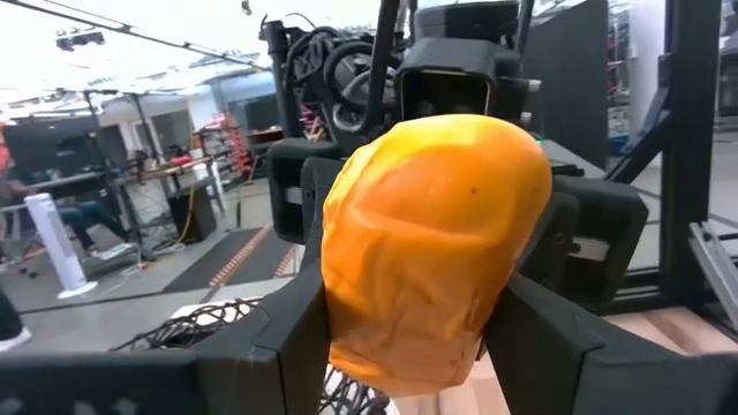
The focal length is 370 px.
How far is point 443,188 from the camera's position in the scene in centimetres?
7.3

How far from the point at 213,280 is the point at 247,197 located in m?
2.344

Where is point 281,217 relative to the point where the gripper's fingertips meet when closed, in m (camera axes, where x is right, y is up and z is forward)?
(-0.063, 0.015, 0.111)

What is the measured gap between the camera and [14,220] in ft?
11.735

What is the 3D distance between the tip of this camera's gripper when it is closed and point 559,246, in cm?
8.8

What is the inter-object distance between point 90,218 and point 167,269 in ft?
3.143

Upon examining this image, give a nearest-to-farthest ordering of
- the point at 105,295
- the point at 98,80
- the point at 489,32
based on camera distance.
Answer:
the point at 489,32 → the point at 105,295 → the point at 98,80

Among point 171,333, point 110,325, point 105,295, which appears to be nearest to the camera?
point 171,333

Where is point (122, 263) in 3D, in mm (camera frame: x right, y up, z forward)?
(-2358, -497, 3497)

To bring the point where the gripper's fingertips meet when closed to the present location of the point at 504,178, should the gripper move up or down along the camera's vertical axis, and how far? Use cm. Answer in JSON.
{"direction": "up", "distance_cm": 2.5}

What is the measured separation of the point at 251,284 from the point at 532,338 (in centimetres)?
287.1

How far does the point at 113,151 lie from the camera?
11.796ft

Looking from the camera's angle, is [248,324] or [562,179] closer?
[248,324]

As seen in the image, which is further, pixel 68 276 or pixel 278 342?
pixel 68 276

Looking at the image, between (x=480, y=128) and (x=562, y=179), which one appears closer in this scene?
(x=480, y=128)

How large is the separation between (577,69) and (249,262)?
3.295 meters

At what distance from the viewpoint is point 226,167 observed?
16.248 ft

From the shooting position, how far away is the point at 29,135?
123.11 inches

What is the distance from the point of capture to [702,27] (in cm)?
35.9

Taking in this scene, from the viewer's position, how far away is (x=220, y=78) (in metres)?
4.779

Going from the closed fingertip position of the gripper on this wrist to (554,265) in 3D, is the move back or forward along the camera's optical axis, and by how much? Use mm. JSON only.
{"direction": "forward", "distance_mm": 56}

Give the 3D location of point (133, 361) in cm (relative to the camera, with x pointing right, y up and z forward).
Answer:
(-2.3, -1.4, 3.5)

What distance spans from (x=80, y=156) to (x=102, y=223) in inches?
25.92

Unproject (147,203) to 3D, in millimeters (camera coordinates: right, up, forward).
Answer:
(-2398, 79, 3945)

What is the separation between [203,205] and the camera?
402.0 cm

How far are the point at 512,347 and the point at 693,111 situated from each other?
44.6 centimetres

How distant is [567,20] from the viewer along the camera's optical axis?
320.9 cm
